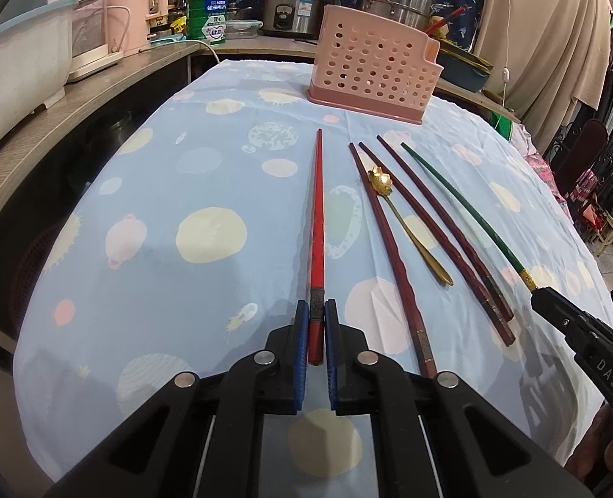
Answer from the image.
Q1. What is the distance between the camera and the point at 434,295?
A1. 0.155 meters.

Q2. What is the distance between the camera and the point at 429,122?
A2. 0.363 meters.

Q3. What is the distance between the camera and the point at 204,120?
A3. 0.249 meters.

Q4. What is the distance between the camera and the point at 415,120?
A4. 0.343 meters.

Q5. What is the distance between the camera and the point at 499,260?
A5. 0.185 meters.

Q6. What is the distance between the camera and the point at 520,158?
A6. 0.386 meters.

